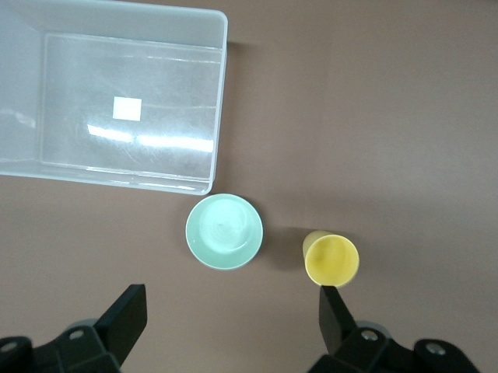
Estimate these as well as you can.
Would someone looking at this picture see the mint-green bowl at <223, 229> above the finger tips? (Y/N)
Y.
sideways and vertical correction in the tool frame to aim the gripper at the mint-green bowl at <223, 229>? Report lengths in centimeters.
left by 3.7 / down by 3.5
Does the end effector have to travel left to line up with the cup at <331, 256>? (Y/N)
N.
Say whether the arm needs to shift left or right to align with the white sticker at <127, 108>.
left
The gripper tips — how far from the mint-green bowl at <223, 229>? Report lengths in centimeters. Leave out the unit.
34.7
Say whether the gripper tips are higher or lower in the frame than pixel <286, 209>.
Lower.
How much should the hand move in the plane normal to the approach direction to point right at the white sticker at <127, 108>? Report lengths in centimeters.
left by 19.6 / up by 16.7
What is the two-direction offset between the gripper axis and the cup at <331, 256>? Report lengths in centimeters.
right by 14.1 / down by 7.6
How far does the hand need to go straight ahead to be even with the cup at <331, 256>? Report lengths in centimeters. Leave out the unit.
32.7
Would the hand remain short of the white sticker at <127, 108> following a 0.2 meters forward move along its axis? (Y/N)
Y.
